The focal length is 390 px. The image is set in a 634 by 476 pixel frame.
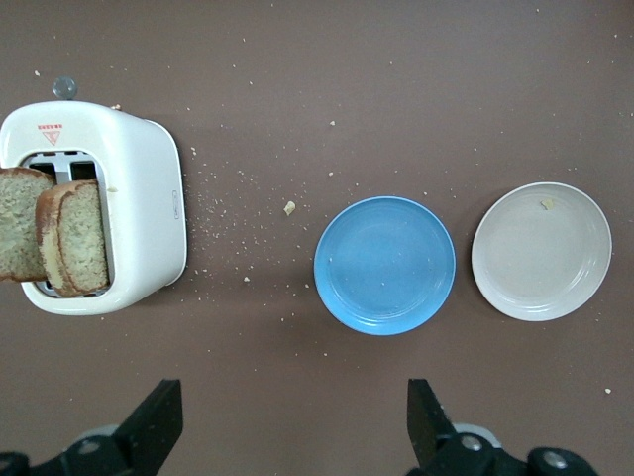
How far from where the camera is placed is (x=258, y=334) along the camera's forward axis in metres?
0.574

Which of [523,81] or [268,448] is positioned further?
[268,448]

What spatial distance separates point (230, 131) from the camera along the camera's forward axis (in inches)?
21.02

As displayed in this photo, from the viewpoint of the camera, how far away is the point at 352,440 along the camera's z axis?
597 mm

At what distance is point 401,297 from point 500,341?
0.169 m

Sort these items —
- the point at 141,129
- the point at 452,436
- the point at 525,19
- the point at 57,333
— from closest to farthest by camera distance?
the point at 452,436, the point at 141,129, the point at 525,19, the point at 57,333

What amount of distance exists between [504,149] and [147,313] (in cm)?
57.1

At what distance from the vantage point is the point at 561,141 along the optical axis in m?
0.536

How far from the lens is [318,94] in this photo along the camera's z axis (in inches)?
20.78

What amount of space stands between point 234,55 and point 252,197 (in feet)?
0.639

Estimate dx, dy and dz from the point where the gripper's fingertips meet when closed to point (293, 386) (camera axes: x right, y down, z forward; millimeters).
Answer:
(-30, 157, 421)

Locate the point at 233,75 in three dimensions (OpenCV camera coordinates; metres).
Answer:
(-0.119, -0.228, 0.524)

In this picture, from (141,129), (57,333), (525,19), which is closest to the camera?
(141,129)

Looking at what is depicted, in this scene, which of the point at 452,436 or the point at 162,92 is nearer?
the point at 452,436

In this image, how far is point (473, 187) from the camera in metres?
0.545

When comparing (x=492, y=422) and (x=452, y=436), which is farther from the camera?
(x=492, y=422)

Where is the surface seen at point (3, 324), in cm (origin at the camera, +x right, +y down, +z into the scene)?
(-47.4, 12.3, 57.0)

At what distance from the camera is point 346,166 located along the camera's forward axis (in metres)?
0.541

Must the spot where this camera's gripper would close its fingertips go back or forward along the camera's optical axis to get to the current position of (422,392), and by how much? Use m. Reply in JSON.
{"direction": "back", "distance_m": 0.030}

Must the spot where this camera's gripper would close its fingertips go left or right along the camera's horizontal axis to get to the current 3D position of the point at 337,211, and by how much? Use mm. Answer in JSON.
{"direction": "right", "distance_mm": 34}

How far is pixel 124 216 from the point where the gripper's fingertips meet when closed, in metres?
0.310

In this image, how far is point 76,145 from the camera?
0.379 meters

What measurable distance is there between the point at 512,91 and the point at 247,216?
1.344ft

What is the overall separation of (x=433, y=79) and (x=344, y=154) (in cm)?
15.9

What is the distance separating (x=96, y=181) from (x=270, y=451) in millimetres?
469

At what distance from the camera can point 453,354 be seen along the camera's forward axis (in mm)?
578

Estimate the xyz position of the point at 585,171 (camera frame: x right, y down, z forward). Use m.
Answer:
(0.378, -0.101, 0.541)
